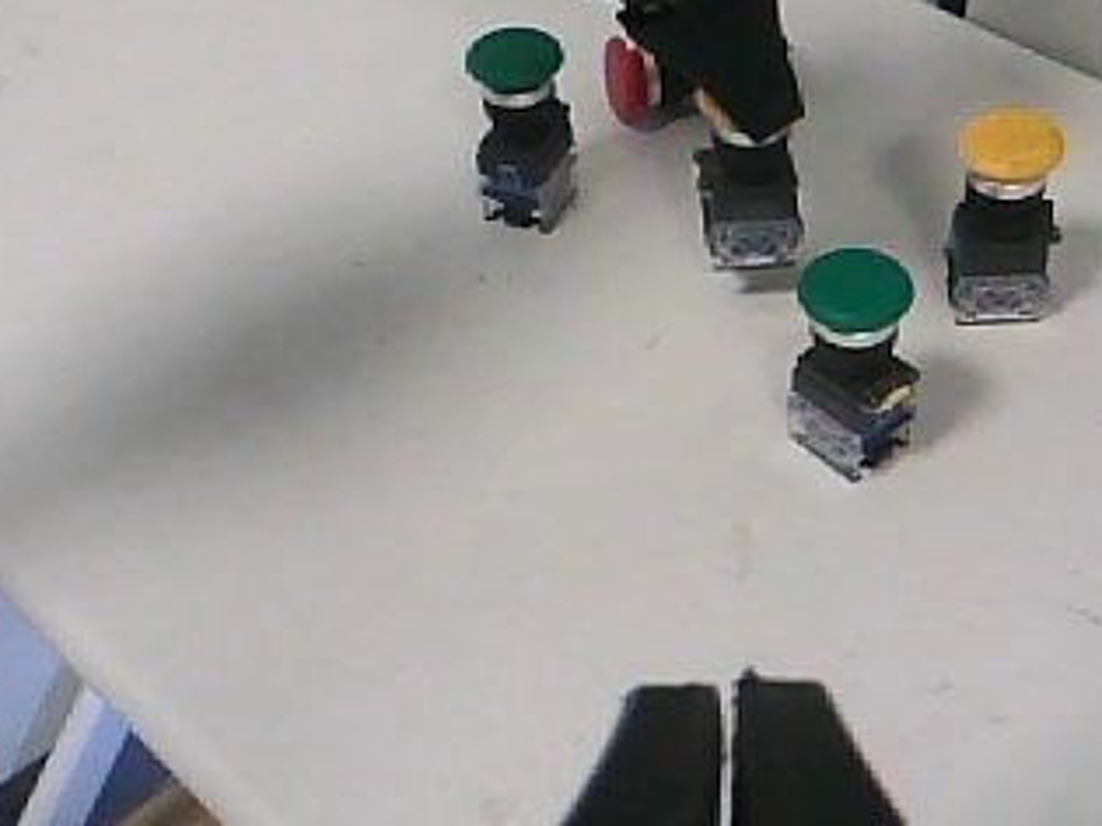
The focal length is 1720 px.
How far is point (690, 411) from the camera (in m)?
0.636
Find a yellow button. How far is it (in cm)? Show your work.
Location: (1016, 145)
Endpoints: (960, 145), (1061, 145)
Size in the image = 1061 − 960 = 101 px
Physical size ≈ 3.6 cm
Depth = focal length × physical size / size in the image = 1720 × 3.6 / 101 = 61.3 cm
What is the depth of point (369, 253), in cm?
70.2
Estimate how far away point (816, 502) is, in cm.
60.3
